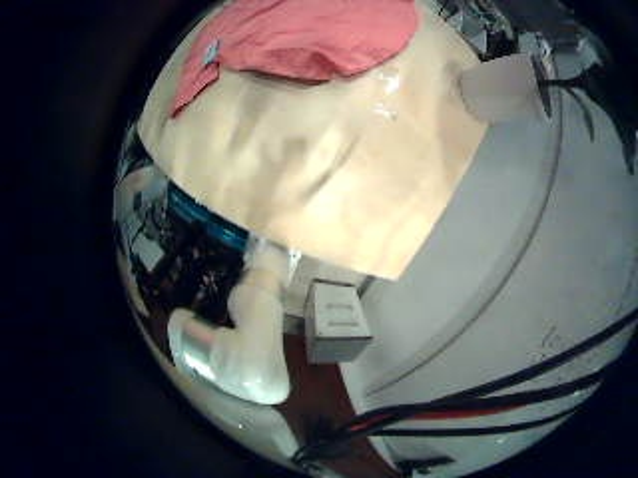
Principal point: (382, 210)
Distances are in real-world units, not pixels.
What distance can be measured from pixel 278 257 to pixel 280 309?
0.368 feet

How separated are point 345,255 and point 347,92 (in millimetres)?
350

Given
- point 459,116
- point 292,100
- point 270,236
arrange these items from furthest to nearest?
point 459,116 → point 270,236 → point 292,100

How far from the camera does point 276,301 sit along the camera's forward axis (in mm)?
172

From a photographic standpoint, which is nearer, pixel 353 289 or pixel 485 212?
pixel 485 212

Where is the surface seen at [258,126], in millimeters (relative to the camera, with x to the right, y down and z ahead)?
(-222, -150, 192)

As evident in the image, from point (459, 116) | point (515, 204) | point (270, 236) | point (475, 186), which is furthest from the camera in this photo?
point (475, 186)

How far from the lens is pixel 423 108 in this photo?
0.957ft

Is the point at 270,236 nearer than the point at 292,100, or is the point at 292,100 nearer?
the point at 292,100

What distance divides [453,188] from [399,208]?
6.95 inches

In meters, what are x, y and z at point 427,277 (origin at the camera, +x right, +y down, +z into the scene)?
(0.264, 0.399, 0.819)

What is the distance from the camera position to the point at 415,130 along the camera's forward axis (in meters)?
0.304

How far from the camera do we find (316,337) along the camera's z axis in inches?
26.70

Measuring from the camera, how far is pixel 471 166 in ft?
2.781

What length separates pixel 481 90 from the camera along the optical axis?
0.251 metres

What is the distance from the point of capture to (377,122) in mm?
271

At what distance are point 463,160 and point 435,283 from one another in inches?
26.70

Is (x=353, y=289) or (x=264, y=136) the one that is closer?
(x=264, y=136)

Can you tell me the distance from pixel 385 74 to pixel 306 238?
0.381 meters

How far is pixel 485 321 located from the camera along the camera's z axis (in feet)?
1.577

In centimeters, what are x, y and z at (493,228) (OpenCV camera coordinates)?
(54.9, 8.7, 63.6)

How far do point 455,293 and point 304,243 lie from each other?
29.19 inches

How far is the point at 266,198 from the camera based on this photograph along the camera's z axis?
0.239m
